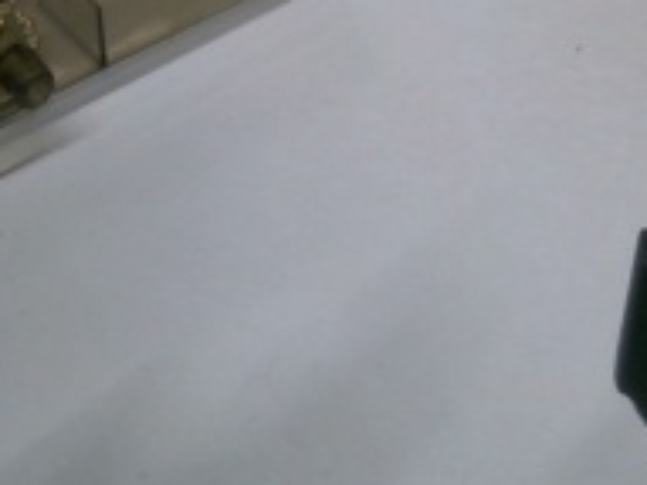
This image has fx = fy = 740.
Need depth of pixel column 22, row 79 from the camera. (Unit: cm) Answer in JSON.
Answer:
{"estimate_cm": 14.3}
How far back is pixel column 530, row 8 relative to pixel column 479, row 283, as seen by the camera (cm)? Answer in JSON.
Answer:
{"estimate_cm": 5.6}
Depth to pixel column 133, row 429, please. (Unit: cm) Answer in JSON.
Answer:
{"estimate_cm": 12.6}
